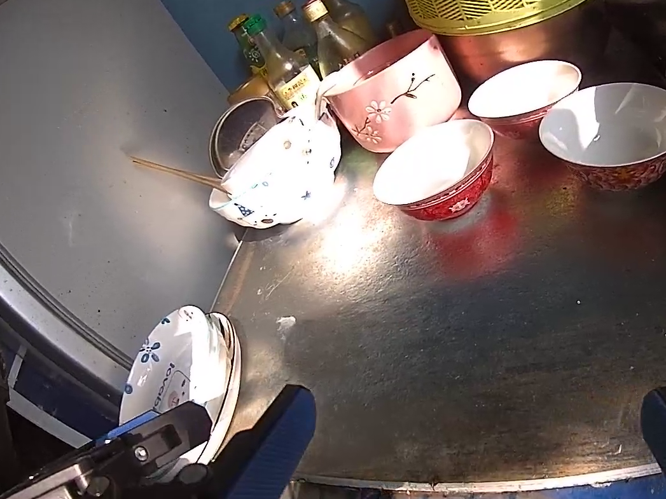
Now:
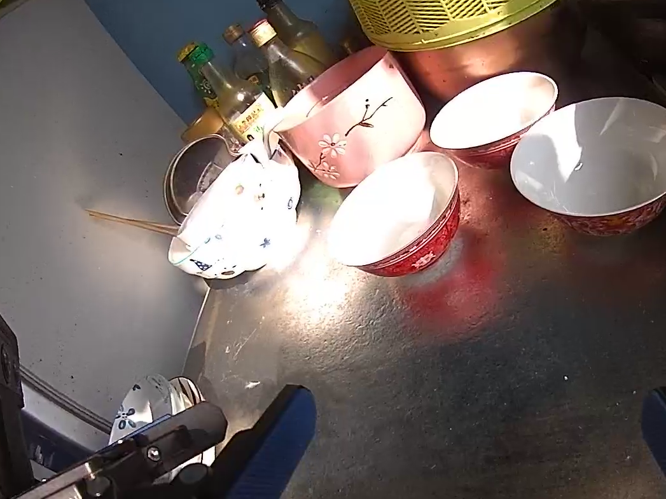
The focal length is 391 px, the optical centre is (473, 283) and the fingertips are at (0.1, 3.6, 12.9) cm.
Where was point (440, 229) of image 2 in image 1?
[476, 179]
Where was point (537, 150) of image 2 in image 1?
[562, 120]
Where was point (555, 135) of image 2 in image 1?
[577, 111]
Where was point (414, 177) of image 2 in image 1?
[453, 139]
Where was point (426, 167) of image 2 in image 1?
[464, 132]
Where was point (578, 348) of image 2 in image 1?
[590, 278]
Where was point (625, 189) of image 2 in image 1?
[634, 154]
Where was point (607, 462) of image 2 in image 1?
[613, 370]
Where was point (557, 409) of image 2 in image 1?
[570, 327]
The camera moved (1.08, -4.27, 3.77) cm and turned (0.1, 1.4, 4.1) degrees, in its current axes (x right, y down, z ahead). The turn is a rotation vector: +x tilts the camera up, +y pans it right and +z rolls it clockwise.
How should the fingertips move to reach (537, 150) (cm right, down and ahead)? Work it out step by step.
In image 1: (562, 120)
Lens distortion: too large to triangulate
Depth by eye ≈ 24.6 cm
Right of the camera ≈ 4.3 cm
Down from the camera ≈ -8.8 cm
Offset = (right, down, depth) - fingertips = (4.3, -8.8, 24.6) - (0.1, 3.6, 12.9) = (4.2, -12.4, 11.7) cm
Between the fingers? no
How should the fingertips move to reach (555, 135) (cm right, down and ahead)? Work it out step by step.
In image 1: (577, 111)
Lens distortion: too large to triangulate
Depth by eye ≈ 24.9 cm
Right of the camera ≈ 5.6 cm
Down from the camera ≈ -10.1 cm
Offset = (right, down, depth) - fingertips = (5.6, -10.1, 24.9) - (0.1, 3.6, 12.9) = (5.5, -13.7, 12.0) cm
Between the fingers? no
